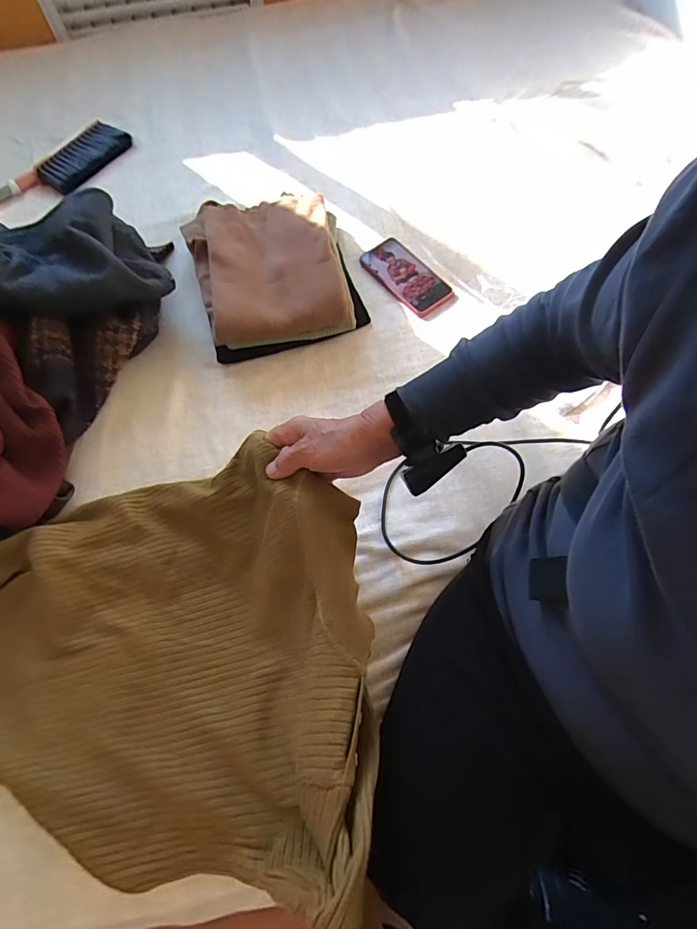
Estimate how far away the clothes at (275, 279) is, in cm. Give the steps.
Opposite edges: (214, 201), (260, 358)
Physical size across the view ≈ 27.2 cm
Size in the image = √((260 − 214)² + (358 − 201)²) = 164 px
Focal length ≈ 450 px
Distance = focal length × physical size / size in the image = 450 × 27.2 / 164 = 74.6 cm
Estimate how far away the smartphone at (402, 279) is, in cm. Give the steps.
Opposite edges: (372, 248), (442, 308)
Physical size across the view ≈ 15.8 cm
Size in the image = √((442 − 372)² + (308 − 248)²) = 92 px
Distance = focal length × physical size / size in the image = 450 × 15.8 / 92 = 77.3 cm
